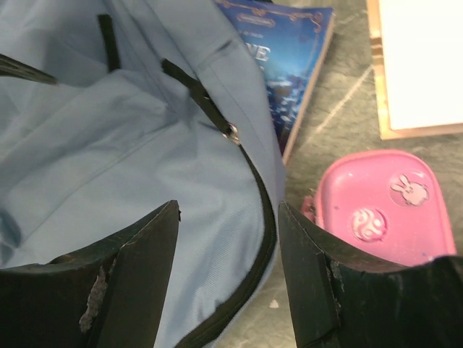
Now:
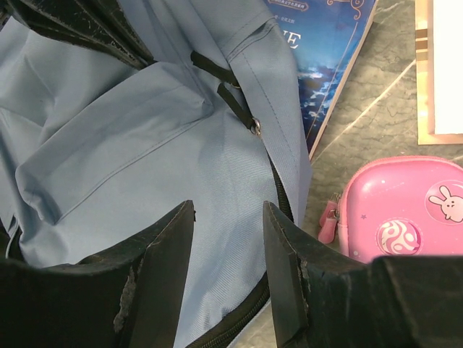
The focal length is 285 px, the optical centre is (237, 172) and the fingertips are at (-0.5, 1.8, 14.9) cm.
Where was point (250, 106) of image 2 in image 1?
[223, 114]
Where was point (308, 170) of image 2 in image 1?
[282, 169]
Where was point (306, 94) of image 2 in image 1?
[277, 101]
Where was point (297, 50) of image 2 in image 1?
[267, 62]
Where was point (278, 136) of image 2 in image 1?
[255, 140]
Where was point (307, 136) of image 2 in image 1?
[280, 139]
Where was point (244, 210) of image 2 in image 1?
[227, 210]
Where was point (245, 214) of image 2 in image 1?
[229, 214]
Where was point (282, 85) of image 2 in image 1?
[254, 94]
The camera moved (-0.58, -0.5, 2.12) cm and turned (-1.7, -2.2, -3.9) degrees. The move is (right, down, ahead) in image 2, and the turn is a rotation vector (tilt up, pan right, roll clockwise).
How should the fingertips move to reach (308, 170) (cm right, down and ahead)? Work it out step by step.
In image 1: (282, 169)
Lens distortion: small
With the camera's turn undone = (282, 169) rotated by (1.7, 2.2, 3.9) degrees = (294, 164)
Disparity in x = 294 - 308 = -14 px
Pixels from centre = 294 - 237 = 57 px
Depth = (focal length * move right - pixels from centre * move ahead) / disparity = (285 * (-0.58) - 57 * 2.12) / (-14) = (-165.3 - 120.84) / (-14) = -286.14 / (-14) = 20.4 cm
Right of the camera = (x - centre x) * depth / focal length = (308 - 237) * 20.4 / 285 = 5.1 cm
Down from the camera = (y - centre y) * depth / focal length = (170 - 172) * 20.4 / 285 = -0.1 cm
From the fingertips = (right, down, depth) - fingertips = (5.1, -0.1, 20.4) - (-0.5, 1.8, 14.9) = (5.6, -1.9, 5.5) cm
Between the fingers? no
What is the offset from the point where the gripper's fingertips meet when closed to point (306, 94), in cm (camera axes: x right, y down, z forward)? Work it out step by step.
In image 1: (277, 101)
Lens distortion: small, but there's too little parallax to triangulate reliably
Estimated depth ≈ 24.2 cm
Right of the camera = (x - centre x) * depth / focal length = (306 - 237) * 24.2 / 285 = 5.9 cm
Down from the camera = (y - centre y) * depth / focal length = (94 - 172) * 24.2 / 285 = -6.6 cm
From the fingertips = (right, down, depth) - fingertips = (5.9, -6.6, 24.2) - (-0.5, 1.8, 14.9) = (6.4, -8.4, 9.3) cm
Between the fingers? no
